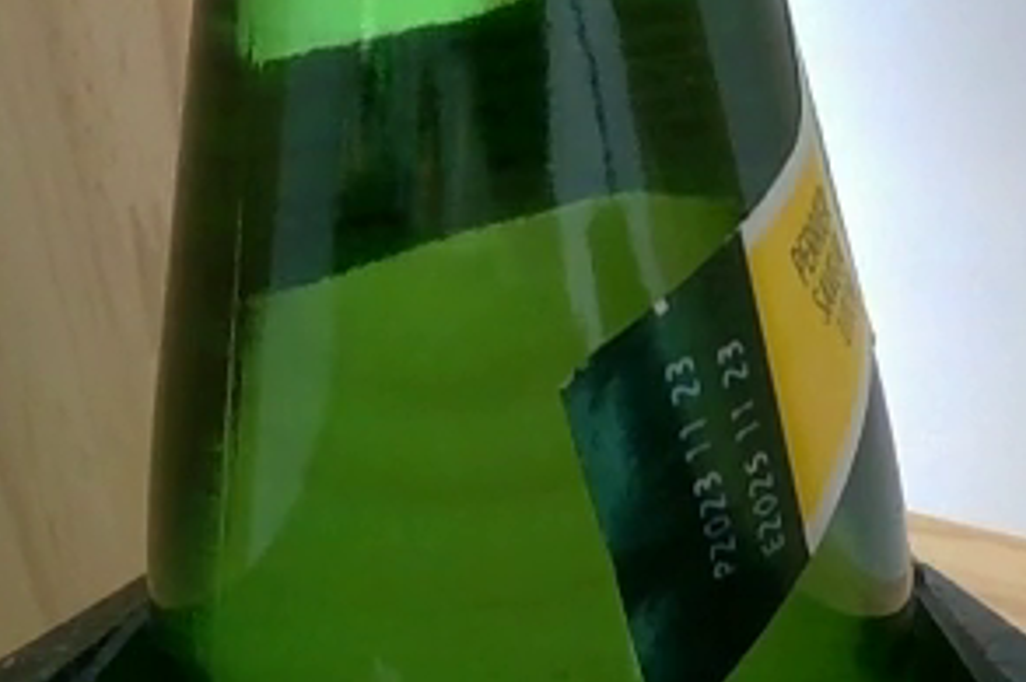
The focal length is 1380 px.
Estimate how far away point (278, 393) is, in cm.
9.2
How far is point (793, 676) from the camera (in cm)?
10.3
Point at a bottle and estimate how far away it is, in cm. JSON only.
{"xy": [537, 561], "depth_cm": 9.2}
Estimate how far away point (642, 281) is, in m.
0.09
